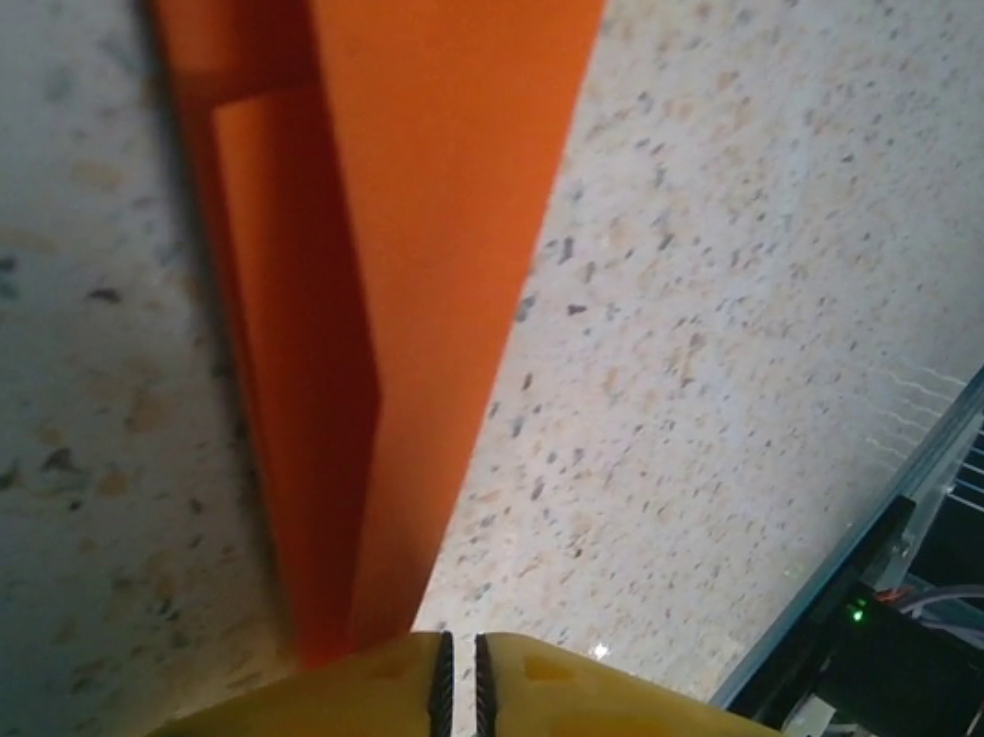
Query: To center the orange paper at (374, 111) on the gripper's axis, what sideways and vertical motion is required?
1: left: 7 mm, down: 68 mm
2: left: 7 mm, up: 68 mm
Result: 2
